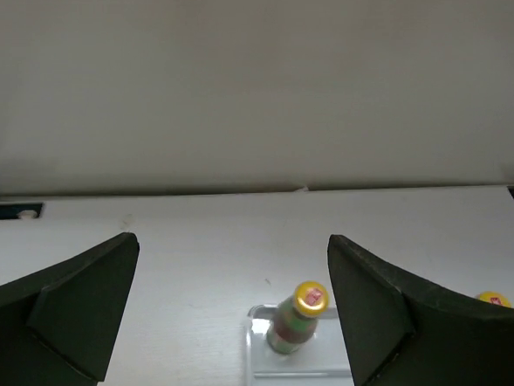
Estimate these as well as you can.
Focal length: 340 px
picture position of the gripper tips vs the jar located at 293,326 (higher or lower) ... higher
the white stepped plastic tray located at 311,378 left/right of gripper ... right
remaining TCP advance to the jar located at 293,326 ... 4.9 centimeters
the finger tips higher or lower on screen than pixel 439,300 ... higher
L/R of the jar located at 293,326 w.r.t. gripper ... right
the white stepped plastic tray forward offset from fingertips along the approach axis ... 2.8 centimeters
